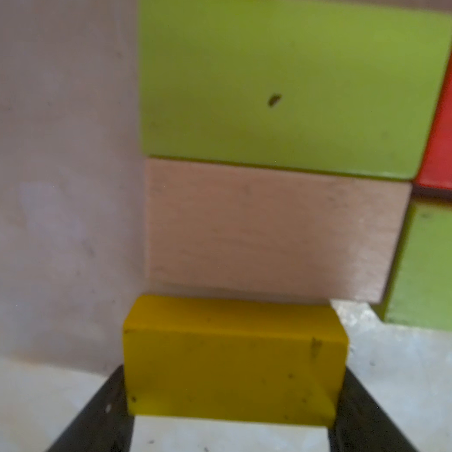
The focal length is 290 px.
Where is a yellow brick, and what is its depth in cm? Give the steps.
Position in the image: (235, 360)
Edge pixels: (124, 353), (345, 366)
Apparent size = √((345 − 124)² + (366 − 353)²) = 221 px
Real size ≈ 5.8 cm
Distance = focal length × real size ÷ apparent size = 290 × 5.8 ÷ 221 = 7.6 cm
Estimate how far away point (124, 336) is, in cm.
7.7
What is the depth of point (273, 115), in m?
0.060
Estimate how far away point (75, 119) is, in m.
0.075
